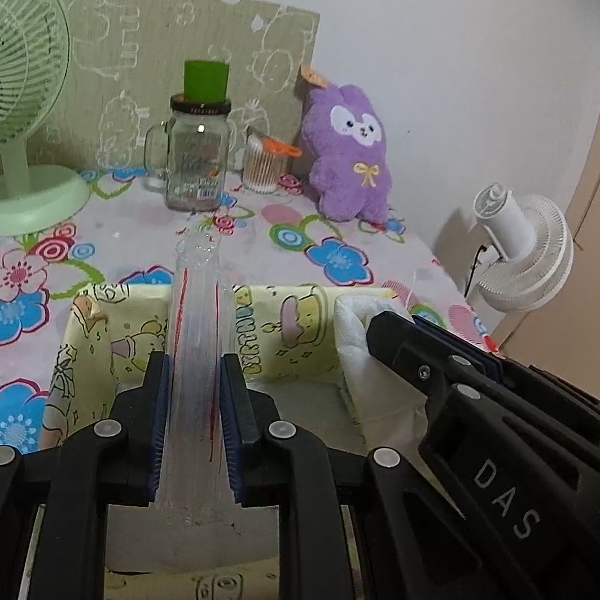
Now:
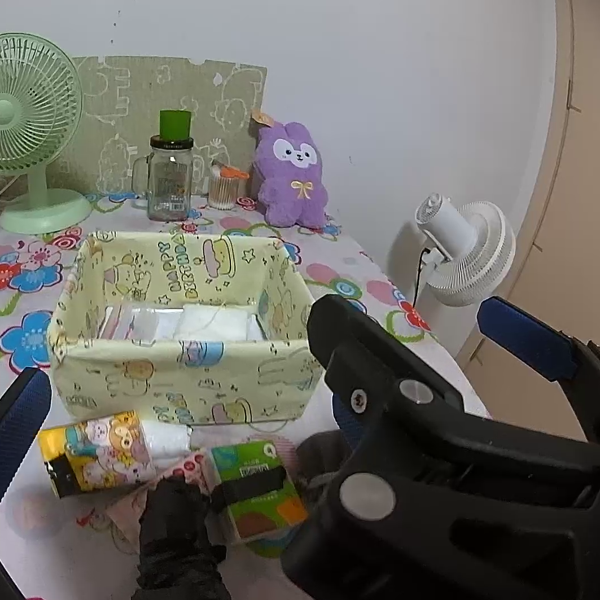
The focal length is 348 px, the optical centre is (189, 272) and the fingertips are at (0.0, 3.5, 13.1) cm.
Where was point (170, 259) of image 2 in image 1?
[227, 327]
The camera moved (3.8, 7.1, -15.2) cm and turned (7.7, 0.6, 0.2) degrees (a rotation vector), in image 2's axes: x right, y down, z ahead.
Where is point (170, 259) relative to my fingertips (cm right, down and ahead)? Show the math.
Same point in image 1: (227, 327)
Lens distortion: small
With the camera's turn undone = (227, 327) rotated by (-7.7, -0.6, -0.2) degrees = (225, 376)
Disparity in y = 376 − 259 = 117 px
Pixels from centre = 376 − 272 = 104 px
Depth = (focal length × move down − pixels from centre × move ahead) / disparity = (348 × 7.1 − 104 × (-15.2)) / 117 = (2470.8 − (-1580.8)) / 117 = 4051.6 / 117 = 34.6 cm
Right of the camera = (x − centre x) × depth / focal length = (170 − 189) × 34.6 / 348 = -1.9 cm
Down from the camera = (y − centre y) × depth / focal length = (259 − 272) × 34.6 / 348 = -1.3 cm
From the fingertips = (right, down, depth) − fingertips = (-1.9, -1.3, 34.6) − (0.0, 3.5, 13.1) = (-1.9, -4.8, 21.5) cm
Is that point where the fingertips would close? no
